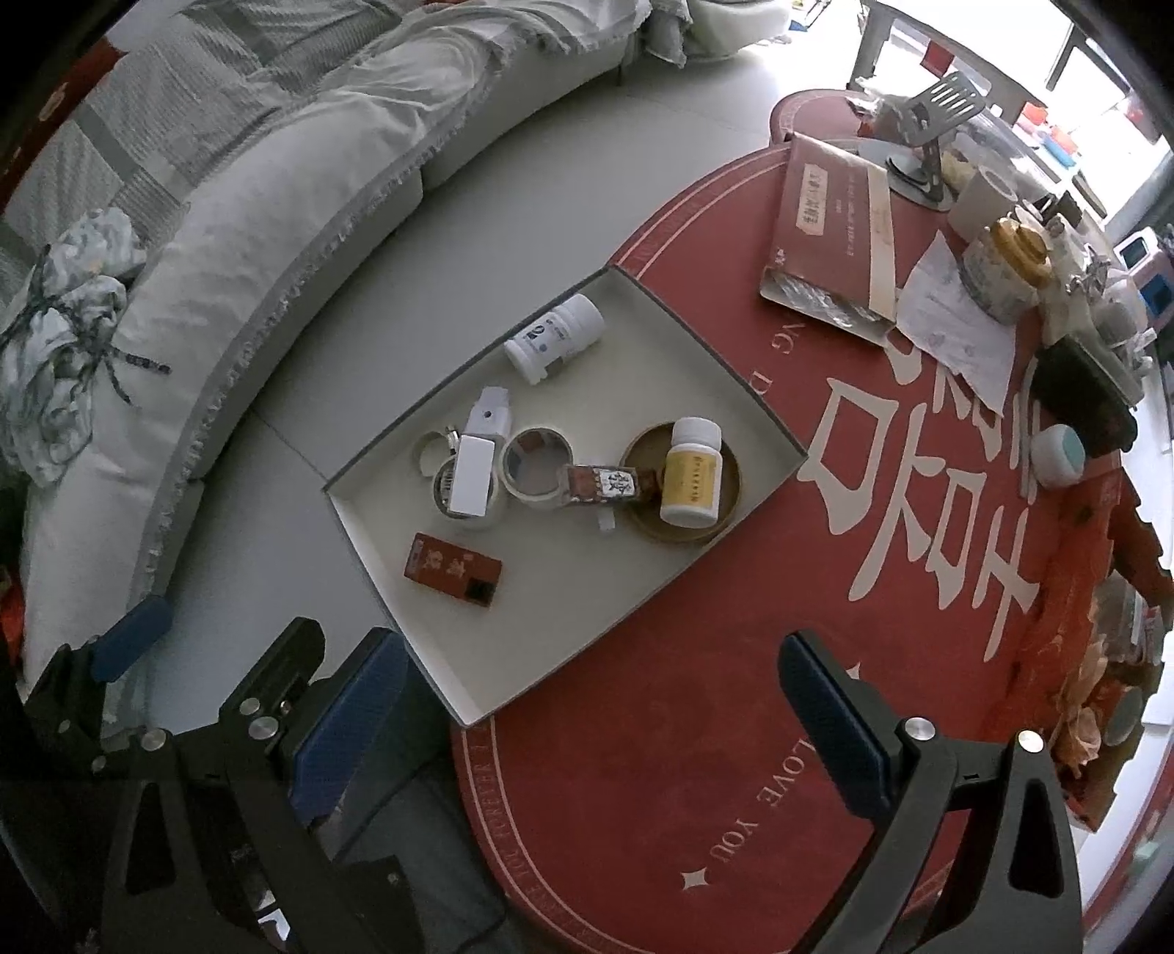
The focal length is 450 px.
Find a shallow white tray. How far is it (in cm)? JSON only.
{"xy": [572, 581], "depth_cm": 29.7}
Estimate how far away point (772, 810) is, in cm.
25.3
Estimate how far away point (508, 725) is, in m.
0.282
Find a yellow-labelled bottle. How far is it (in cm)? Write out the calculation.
Position in the image: (690, 494)
Edge pixels: (665, 469), (720, 475)
Apparent size = √((720 − 665)² + (475 − 469)²) = 55 px
Physical size ≈ 3.3 cm
Depth = focal length × physical size / apparent size = 450 × 3.3 / 55 = 27.0 cm
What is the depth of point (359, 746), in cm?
8.1
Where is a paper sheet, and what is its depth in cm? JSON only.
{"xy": [939, 316], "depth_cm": 31.7}
